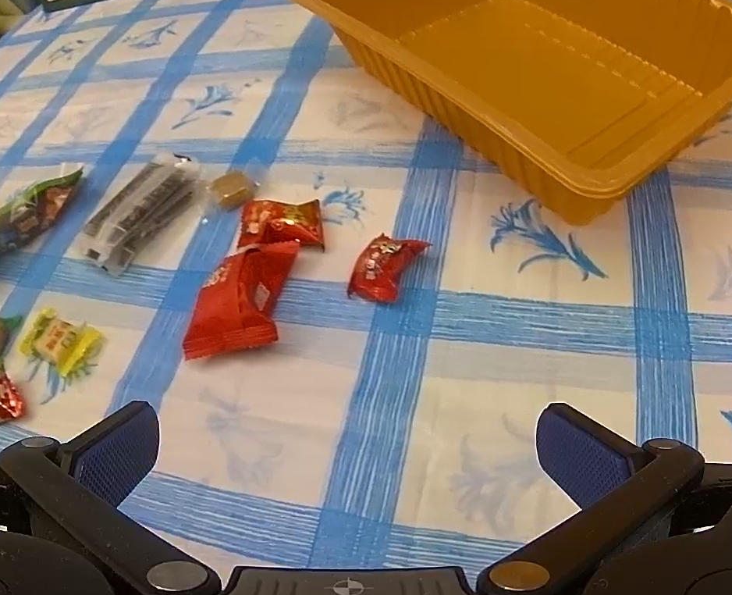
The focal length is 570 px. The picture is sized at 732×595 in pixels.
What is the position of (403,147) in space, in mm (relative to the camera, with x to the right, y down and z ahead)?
(23, -91, 346)

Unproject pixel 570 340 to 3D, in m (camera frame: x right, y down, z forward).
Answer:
(0.092, 0.020, 0.251)

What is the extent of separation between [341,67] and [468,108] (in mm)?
187

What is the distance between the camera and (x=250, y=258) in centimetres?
27.7

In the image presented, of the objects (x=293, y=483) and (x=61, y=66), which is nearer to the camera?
(x=293, y=483)

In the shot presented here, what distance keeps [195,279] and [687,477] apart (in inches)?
10.77

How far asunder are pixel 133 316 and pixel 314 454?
0.433ft

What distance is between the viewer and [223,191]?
33.3 centimetres

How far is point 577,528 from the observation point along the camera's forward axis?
0.068 m

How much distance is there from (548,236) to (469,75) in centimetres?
14.9

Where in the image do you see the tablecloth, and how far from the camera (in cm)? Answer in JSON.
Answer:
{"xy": [506, 353], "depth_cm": 25.3}

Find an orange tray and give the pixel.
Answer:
(583,164)

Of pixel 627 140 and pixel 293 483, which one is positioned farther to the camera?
pixel 627 140

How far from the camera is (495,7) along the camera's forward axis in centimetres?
42.5

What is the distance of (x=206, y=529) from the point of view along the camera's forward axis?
8.79 inches

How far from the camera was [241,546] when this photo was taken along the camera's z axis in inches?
8.56

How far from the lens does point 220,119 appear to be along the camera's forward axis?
395 millimetres

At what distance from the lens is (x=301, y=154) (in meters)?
0.356
